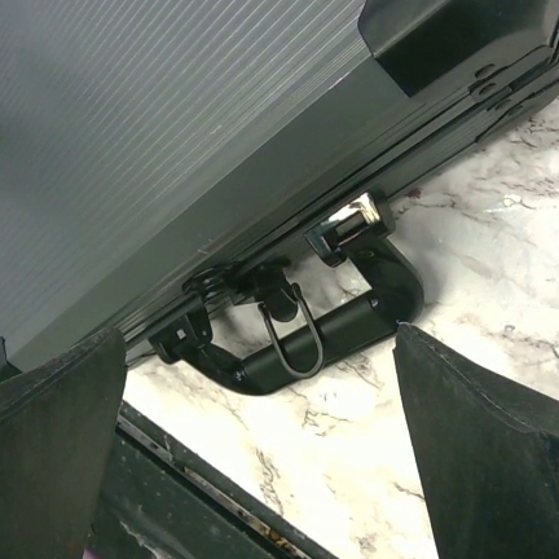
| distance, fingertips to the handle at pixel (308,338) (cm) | 11 |
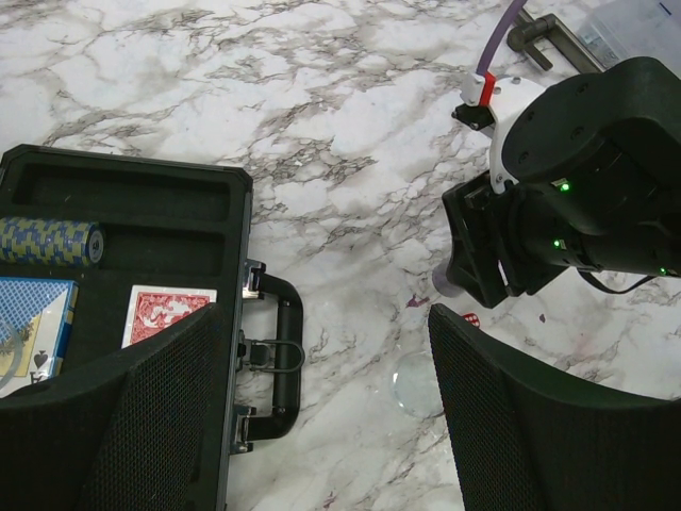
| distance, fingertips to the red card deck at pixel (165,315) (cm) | 22 |
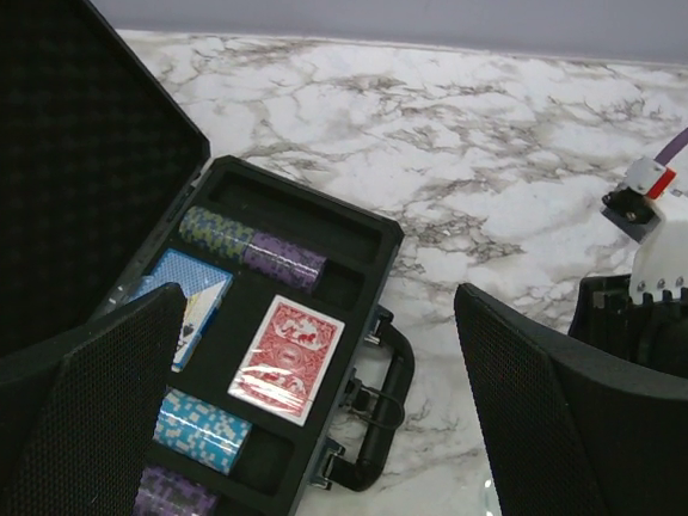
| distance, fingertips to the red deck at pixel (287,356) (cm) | 25 |
